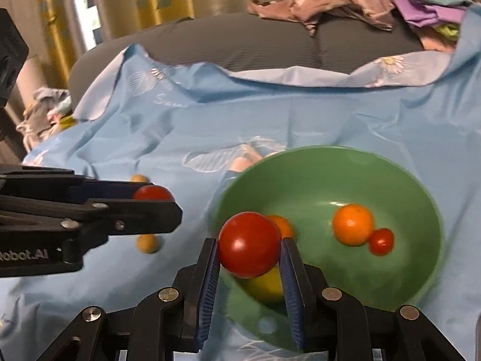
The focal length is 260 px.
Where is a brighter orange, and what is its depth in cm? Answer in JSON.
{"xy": [352, 223], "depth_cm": 24.7}
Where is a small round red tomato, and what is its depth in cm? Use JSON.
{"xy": [382, 240], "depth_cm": 23.7}
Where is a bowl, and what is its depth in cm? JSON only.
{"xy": [304, 184], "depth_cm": 29.7}
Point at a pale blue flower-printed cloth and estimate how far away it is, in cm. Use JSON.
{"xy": [191, 126], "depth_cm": 51.3}
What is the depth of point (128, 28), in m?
0.909
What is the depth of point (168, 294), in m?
0.077
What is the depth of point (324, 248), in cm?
26.5
